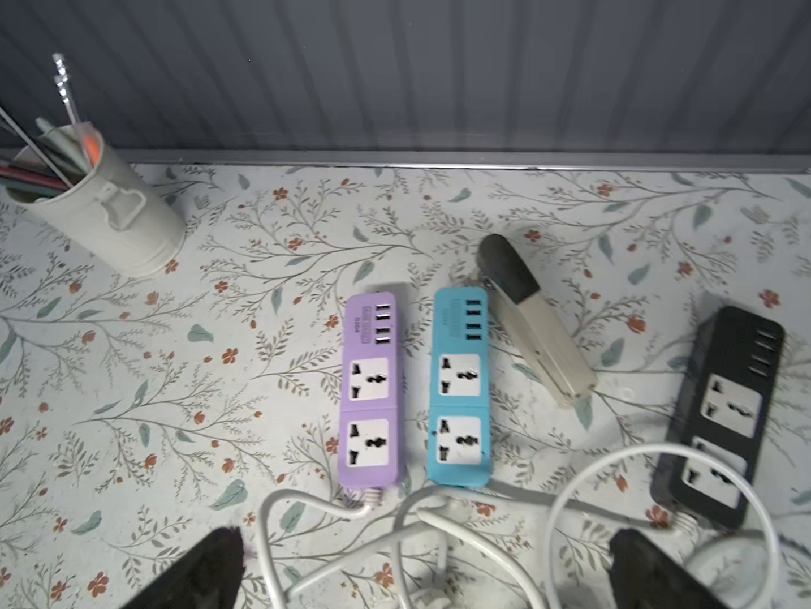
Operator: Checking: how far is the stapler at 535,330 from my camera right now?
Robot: About 30.8 centimetres from the camera.
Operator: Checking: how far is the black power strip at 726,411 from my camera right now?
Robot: About 28.2 centimetres from the camera.
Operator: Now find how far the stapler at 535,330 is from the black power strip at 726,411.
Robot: They're about 14.8 centimetres apart.
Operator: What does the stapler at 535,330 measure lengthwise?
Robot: 14.4 centimetres end to end.
